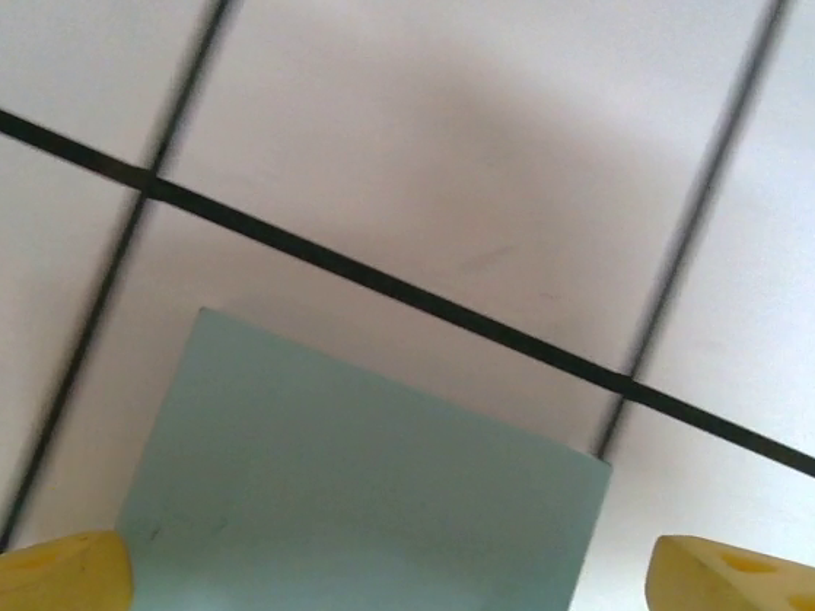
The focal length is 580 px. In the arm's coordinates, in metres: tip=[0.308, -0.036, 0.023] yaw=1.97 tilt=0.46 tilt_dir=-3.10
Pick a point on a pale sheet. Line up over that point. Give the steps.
Pale sheet: at (353, 554)
Going straight down, the gripper lands at: (387, 563)
Offset right in the picture ≈ -0.006 m
Offset up in the picture ≈ 0.002 m
Picture right, in the arm's axes = (cos(yaw), sin(yaw)) = (cos(1.97), sin(1.97)) = (-0.389, 0.921)
Picture up, in the arm's axes = (-sin(yaw), cos(yaw)) = (-0.921, -0.389)
Move = offset right × picture right + offset up × picture up = -0.006 × (-0.389, 0.921) + 0.002 × (-0.921, -0.389) = (0.000, -0.006) m
Goal = tip + move = (0.308, -0.036) + (0.000, -0.006) = (0.308, -0.042) m
Length of the move = √(0.000² + (-0.006)²) = 0.006 m
Lined up before the move (within 0.02 m)? 0.006 < 0.02, so yes
